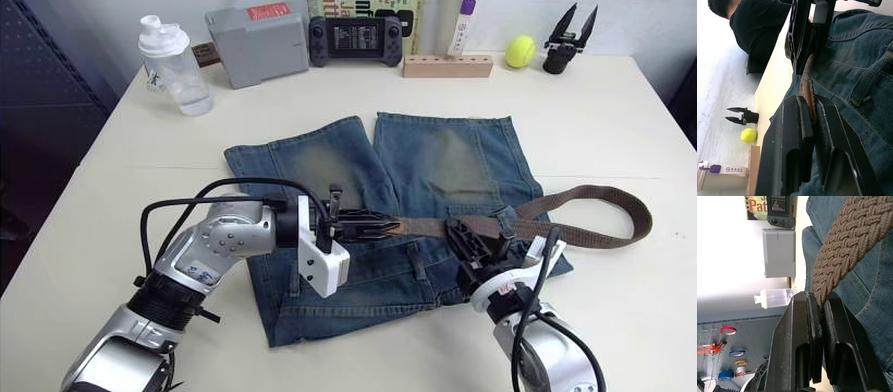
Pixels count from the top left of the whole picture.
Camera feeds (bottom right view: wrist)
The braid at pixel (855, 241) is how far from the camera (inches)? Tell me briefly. 2.6 in, roughly.
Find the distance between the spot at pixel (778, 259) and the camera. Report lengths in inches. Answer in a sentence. Its depth is about 24.8 in.
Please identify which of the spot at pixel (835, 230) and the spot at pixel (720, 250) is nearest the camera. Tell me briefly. The spot at pixel (835, 230), by the look of it.
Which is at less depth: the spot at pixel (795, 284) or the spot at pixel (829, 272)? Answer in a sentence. The spot at pixel (829, 272) is in front.
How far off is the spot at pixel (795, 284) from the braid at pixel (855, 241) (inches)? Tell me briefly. Approximately 24.7 in.
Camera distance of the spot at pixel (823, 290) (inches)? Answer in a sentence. That's 2.9 in.
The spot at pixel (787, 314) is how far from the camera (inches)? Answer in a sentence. The depth is 2.7 in.
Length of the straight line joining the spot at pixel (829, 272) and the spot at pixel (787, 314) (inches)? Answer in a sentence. I get 1.1 in.
